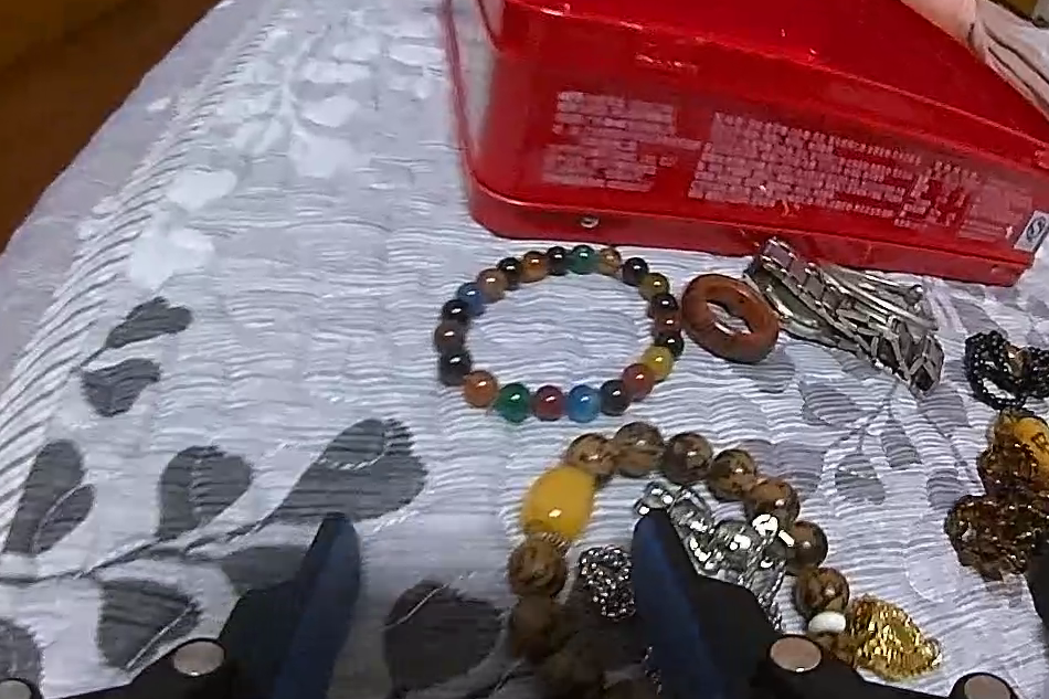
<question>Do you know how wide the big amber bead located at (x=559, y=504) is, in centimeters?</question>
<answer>1.3</answer>
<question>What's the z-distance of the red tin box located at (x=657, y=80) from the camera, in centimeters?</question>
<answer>16.1</answer>
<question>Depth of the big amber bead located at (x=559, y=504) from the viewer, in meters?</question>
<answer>0.129</answer>
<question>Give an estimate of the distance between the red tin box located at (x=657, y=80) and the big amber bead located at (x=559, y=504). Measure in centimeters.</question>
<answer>10.8</answer>
